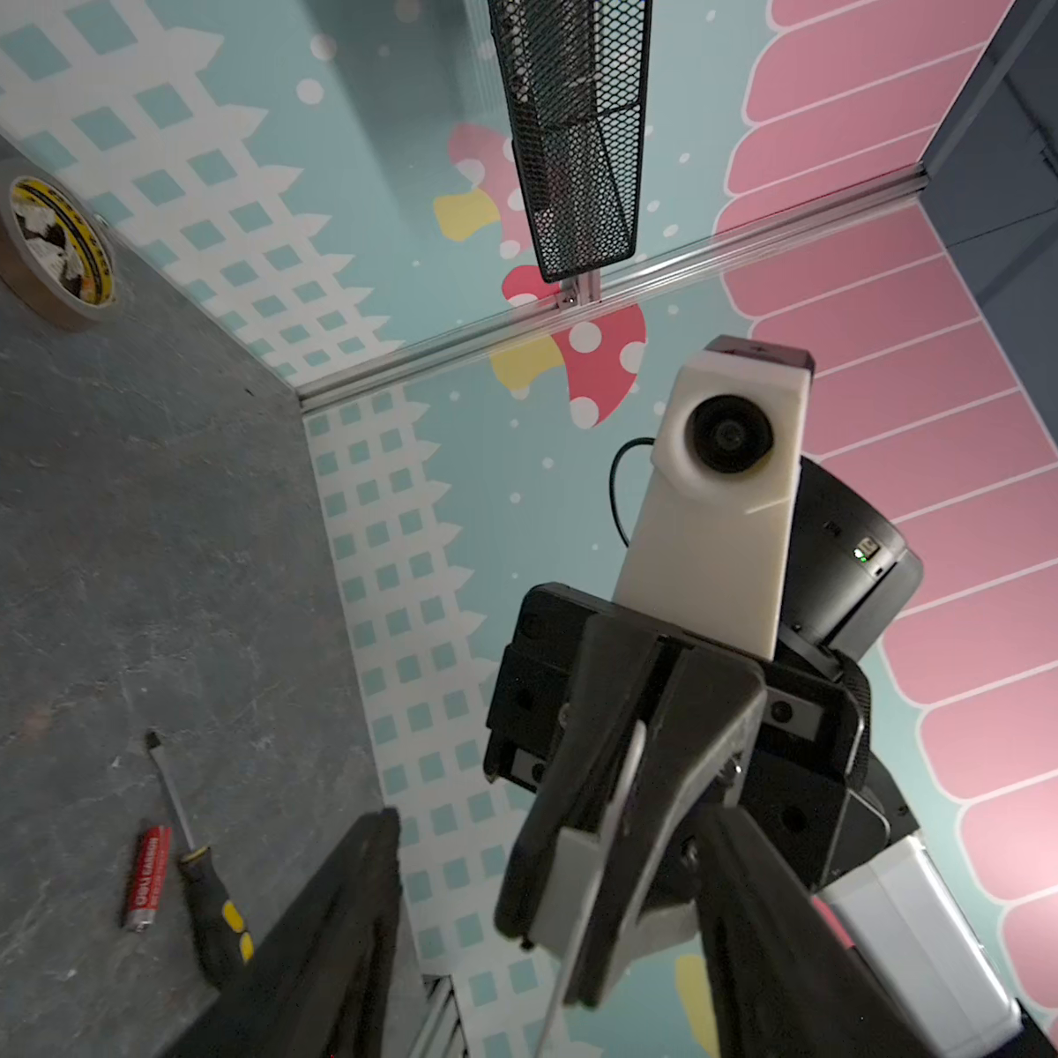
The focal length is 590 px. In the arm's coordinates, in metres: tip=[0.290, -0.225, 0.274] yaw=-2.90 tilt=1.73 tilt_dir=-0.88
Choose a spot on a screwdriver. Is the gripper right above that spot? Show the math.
Screwdriver: pixel (217, 923)
Spot straight below the gripper: left of the image
Gap right in the image ≈ 0.098 m
Gap up in the image ≈ 0.265 m
Image right, in the arm's axes = (cos(yaw), sin(yaw)) = (cos(-2.90), sin(-2.90)) = (-0.971, -0.239)
Image up, in the arm's axes = (-sin(yaw), cos(yaw)) = (0.239, -0.971)
Move = gap right · image right + gap up · image up = 0.098 · (-0.971, -0.239) + 0.265 · (0.239, -0.971) = (-0.032, -0.281) m
Goal = tip + move = (0.290, -0.225) + (-0.032, -0.281) = (0.258, -0.506) m
Distance to move = √((-0.032)² + (-0.281)²) = 0.283 m
Lined up (within 0.02 m)? 0.283 ≥ 0.02, so no
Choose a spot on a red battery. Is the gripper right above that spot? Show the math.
Red battery: pixel (158, 839)
Spot straight below the gripper: left of the image
Gap right in the image ≈ 0.037 m
Gap up in the image ≈ 0.247 m
Image right, in the arm's axes = (cos(yaw), sin(yaw)) = (cos(-2.90), sin(-2.90)) = (-0.971, -0.239)
Image up, in the arm's axes = (-sin(yaw), cos(yaw)) = (0.239, -0.971)
Move = gap right · image right + gap up · image up = 0.037 · (-0.971, -0.239) + 0.247 · (0.239, -0.971) = (0.023, -0.249) m
Goal = tip + move = (0.290, -0.225) + (0.023, -0.249) = (0.313, -0.474) m
Distance to move = √(0.023² + (-0.249)²) = 0.250 m
Lined up (within 0.02 m)? 0.250 ≥ 0.02, so no
